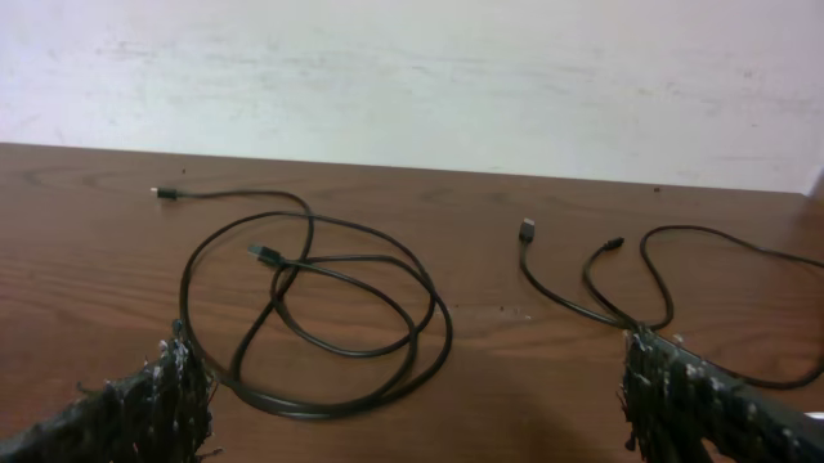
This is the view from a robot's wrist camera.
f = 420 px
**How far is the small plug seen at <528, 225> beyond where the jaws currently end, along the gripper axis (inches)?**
14.3

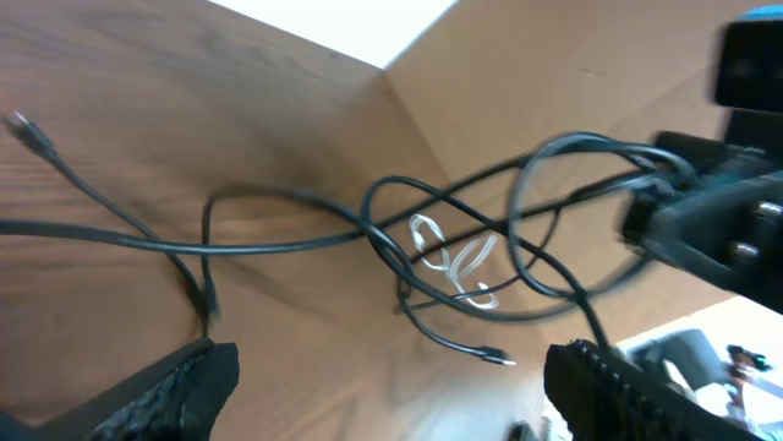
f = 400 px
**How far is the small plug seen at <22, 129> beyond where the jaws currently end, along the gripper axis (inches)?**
8.2

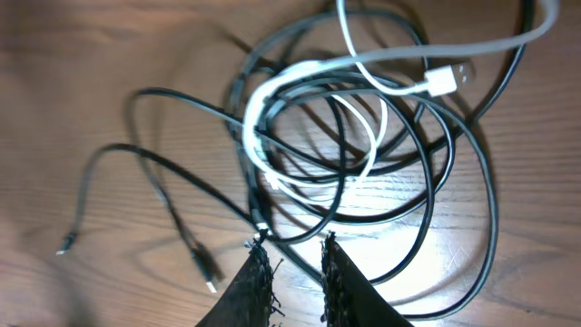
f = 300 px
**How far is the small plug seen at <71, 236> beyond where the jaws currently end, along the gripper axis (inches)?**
8.3

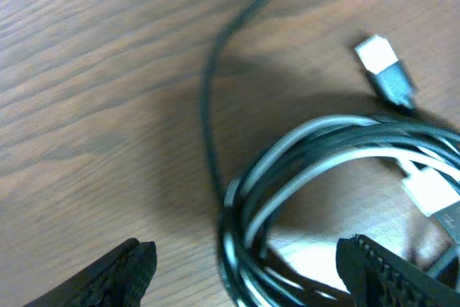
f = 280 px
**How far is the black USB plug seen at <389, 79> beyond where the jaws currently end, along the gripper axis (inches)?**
2.4

